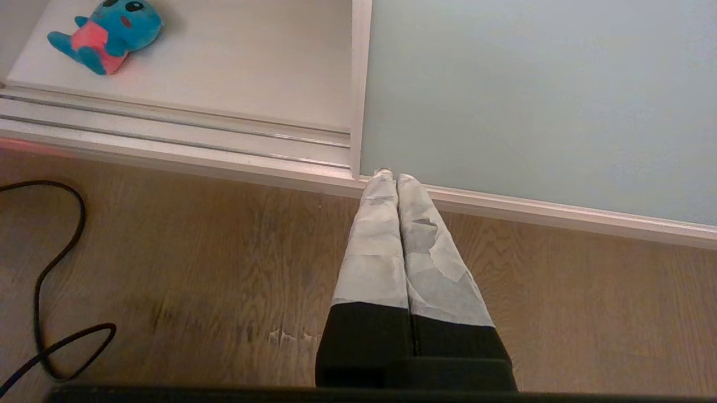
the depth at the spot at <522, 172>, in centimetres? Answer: 54.7
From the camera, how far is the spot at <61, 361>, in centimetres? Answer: 60.6
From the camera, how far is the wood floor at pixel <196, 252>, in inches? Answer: 26.5
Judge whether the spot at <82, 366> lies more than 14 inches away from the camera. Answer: yes
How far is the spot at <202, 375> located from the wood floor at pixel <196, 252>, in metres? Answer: 0.215
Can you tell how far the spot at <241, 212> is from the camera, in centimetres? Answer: 70.2
